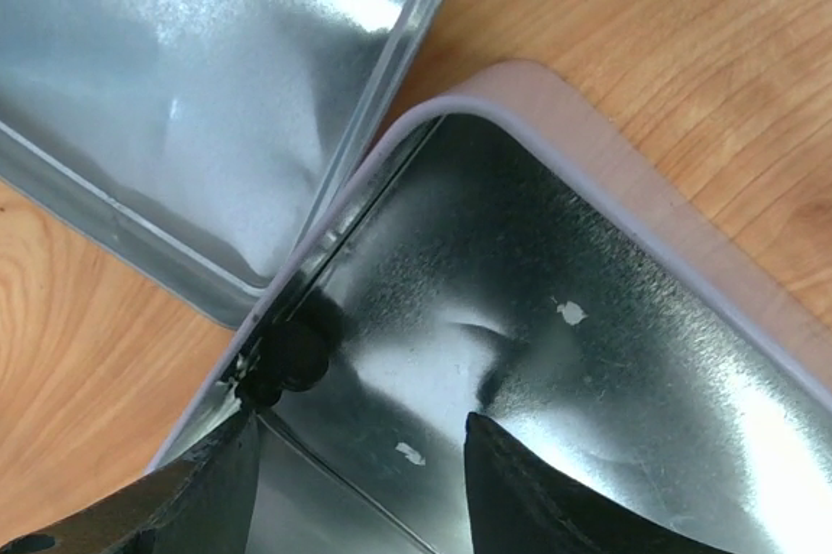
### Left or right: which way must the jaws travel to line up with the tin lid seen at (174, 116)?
left

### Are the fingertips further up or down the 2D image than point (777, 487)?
up

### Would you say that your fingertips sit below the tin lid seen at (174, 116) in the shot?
yes

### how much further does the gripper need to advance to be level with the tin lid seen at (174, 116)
around 0.054 meters

